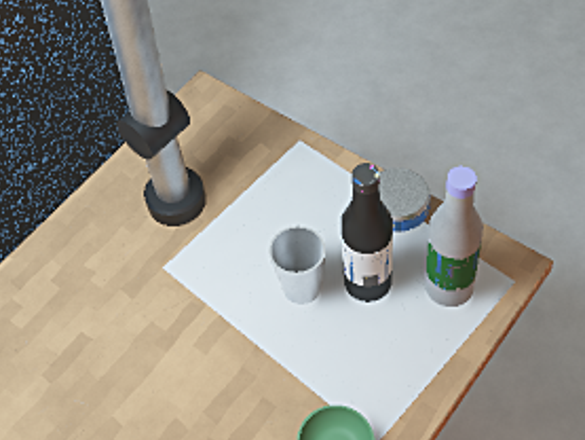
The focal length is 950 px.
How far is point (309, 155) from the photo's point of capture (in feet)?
4.396

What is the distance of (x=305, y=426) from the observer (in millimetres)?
1099

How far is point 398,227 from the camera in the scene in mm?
1245

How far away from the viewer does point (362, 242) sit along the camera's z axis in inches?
42.96

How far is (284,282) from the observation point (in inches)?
45.85

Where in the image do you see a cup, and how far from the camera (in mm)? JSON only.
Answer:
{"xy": [298, 257], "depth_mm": 1209}

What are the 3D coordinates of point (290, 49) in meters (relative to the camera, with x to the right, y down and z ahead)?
(-0.005, -0.425, 2.356)

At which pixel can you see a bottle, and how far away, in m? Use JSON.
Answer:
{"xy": [455, 242], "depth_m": 1.075}

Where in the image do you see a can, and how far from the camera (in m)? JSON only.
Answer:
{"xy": [404, 197], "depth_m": 1.247}

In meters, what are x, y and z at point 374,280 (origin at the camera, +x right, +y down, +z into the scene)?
(0.099, 0.072, 1.162)

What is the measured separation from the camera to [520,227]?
2024mm

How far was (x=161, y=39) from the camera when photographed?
2411 mm

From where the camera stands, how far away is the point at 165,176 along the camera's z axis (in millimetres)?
1220
